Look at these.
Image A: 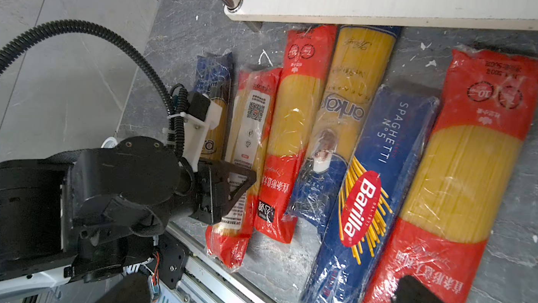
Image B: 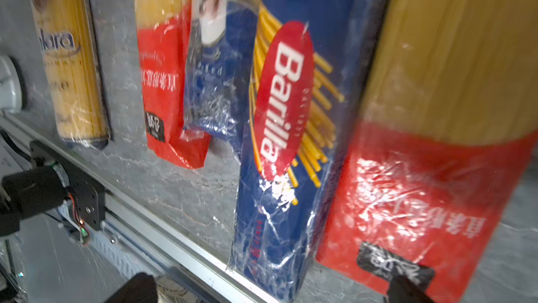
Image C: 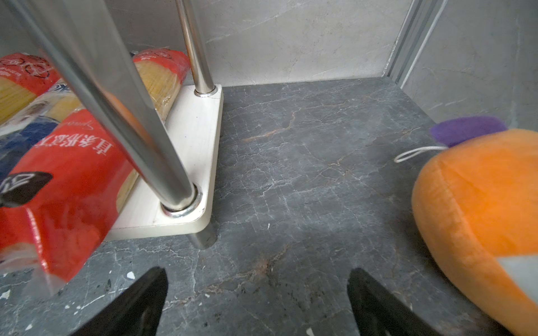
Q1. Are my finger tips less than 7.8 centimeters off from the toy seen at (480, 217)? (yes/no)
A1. no

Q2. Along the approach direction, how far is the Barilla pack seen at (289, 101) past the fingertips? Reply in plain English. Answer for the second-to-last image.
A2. Approximately 7.2 centimeters.

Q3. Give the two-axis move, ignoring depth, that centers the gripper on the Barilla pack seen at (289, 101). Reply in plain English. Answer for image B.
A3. Adjust 1.1 centimeters to the right and 4.2 centimeters up.

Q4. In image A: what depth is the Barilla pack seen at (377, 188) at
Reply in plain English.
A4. Estimated at 28.2 centimeters.

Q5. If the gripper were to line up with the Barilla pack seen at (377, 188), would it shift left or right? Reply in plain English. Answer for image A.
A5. Right, as far as I can tell.

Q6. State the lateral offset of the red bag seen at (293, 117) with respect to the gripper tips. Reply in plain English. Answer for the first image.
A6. It's 3.4 centimeters to the right.

